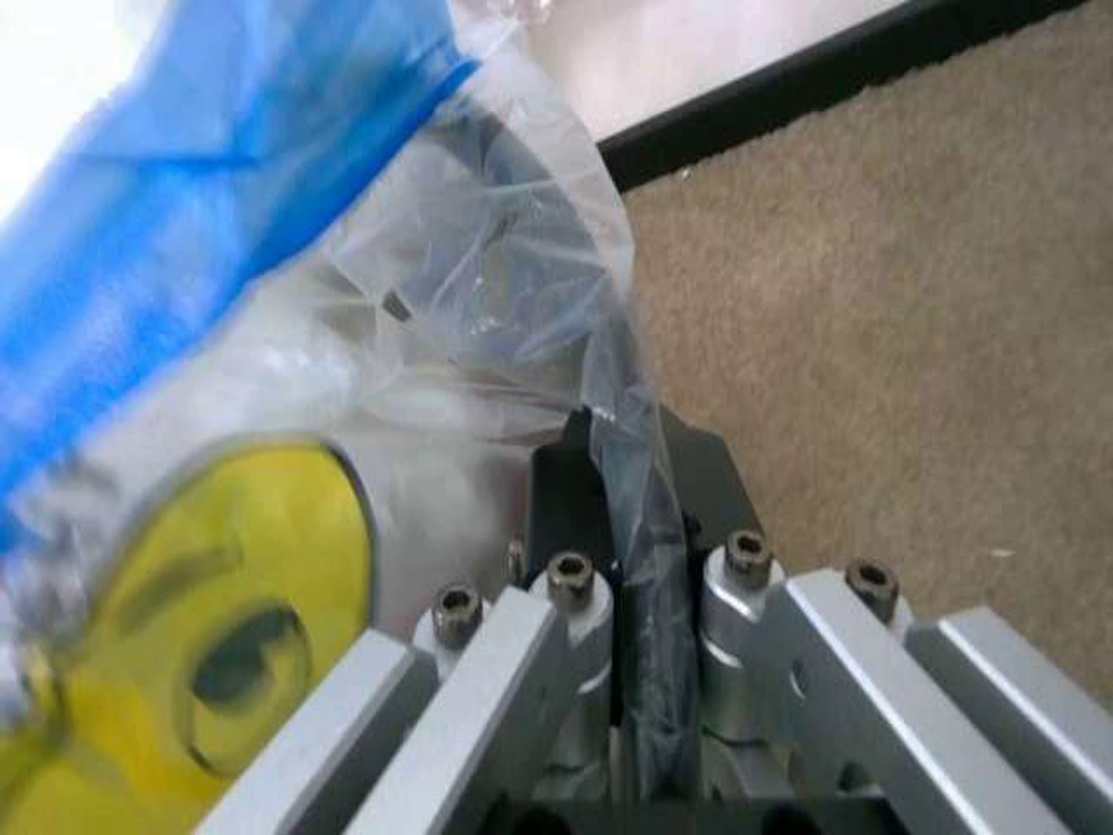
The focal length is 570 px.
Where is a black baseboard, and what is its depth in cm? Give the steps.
Position in the image: (917, 33)
Opposite edges: (827, 40), (850, 96)
Apparent size = √((850 - 827)² + (96 - 40)²) = 61 px
Physical size ≈ 4.6 cm
Depth = focal length · physical size / apparent size = 570 · 4.6 / 61 = 43.0 cm
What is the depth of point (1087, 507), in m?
0.33
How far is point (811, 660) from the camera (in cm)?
7.5
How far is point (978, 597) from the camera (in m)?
0.34
